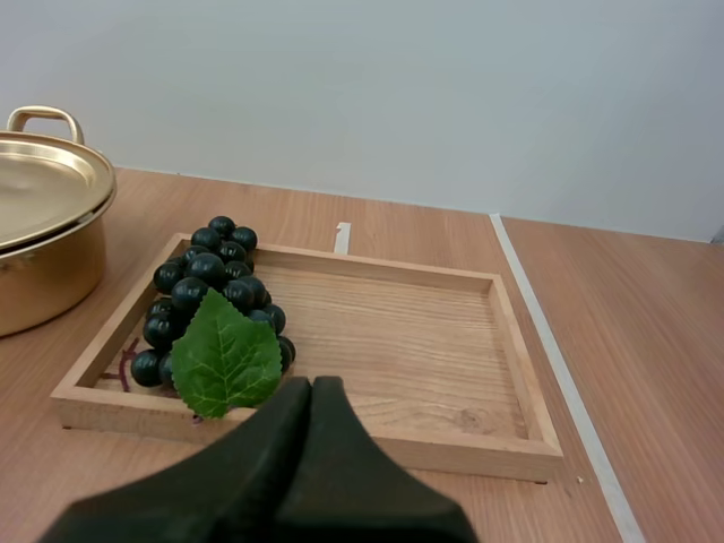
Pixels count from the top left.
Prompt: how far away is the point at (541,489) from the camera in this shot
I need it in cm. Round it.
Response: About 23 centimeters.

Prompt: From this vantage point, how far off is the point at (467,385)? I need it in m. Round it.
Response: About 0.27 meters.

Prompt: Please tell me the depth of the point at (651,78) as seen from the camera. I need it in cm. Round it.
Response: About 40 centimeters.

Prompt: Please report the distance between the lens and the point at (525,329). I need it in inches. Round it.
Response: About 13 inches.

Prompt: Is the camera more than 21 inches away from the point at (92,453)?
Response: No.

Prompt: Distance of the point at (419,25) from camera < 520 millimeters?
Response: Yes.

